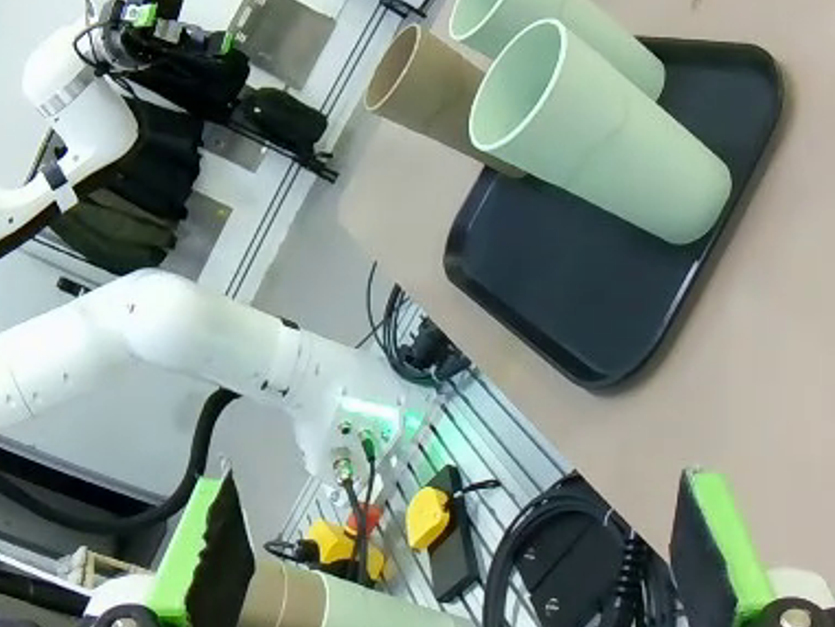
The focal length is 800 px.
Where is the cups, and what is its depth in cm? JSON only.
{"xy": [603, 137], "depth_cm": 43.6}
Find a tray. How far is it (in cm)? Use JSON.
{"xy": [612, 266], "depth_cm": 57.2}
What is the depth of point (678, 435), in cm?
45.5
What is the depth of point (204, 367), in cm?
90.9
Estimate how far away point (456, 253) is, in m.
0.768
